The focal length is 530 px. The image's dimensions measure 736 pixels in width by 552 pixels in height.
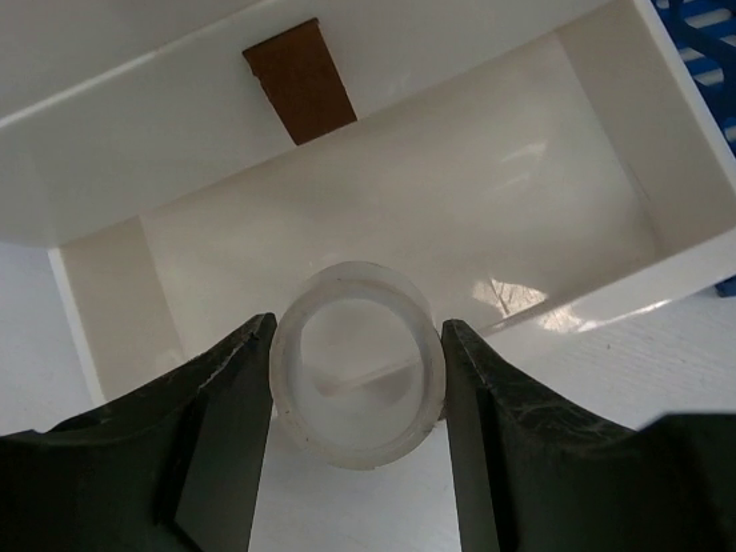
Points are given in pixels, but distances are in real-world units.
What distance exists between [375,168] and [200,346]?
0.127 meters

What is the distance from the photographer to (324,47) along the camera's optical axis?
0.137 metres

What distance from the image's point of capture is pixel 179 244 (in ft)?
0.912

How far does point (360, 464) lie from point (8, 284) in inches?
10.02

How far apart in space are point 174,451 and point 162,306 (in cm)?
21.5

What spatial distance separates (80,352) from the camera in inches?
8.01

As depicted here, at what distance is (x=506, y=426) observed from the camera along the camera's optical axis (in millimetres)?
74

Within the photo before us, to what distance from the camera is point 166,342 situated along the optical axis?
266 millimetres

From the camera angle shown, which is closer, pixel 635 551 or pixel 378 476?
pixel 635 551

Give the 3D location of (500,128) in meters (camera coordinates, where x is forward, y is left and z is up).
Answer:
(0.258, -0.066, 0.073)

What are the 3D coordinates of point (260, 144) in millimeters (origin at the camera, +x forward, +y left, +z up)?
(185, 38, 46)

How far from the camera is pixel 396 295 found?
0.459 ft

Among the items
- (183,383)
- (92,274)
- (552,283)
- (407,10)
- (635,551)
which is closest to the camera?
(635,551)

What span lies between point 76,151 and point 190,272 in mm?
131

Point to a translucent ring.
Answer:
[358, 387]

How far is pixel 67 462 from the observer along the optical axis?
0.159 ft

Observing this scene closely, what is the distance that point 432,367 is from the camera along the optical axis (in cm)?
13.6

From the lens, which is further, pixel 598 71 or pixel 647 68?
pixel 598 71
